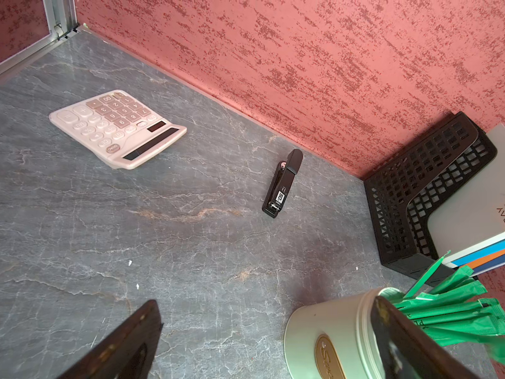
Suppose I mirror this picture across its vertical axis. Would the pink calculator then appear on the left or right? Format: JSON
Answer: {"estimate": "right"}
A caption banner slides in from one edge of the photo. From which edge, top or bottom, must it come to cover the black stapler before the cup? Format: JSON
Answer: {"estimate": "top"}
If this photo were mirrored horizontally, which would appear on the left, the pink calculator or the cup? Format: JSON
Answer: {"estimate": "the cup"}
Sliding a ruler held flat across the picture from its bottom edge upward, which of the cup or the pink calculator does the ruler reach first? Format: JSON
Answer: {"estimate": "the cup"}
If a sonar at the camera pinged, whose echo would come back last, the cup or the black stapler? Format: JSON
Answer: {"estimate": "the black stapler"}
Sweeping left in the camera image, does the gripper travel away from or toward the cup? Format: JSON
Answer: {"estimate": "away from"}
